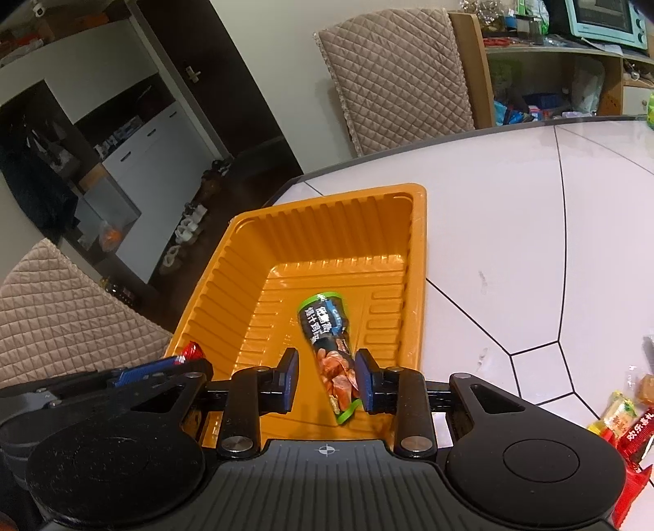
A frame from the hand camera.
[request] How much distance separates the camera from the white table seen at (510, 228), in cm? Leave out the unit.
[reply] 27.2
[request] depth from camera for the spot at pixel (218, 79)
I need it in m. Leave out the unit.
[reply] 2.233
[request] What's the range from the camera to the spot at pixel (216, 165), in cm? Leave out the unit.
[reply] 268.2
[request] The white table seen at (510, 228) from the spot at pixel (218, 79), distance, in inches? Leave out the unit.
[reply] 115.3
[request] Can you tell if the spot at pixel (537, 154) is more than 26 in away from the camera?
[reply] no
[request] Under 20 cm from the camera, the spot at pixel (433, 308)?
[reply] no
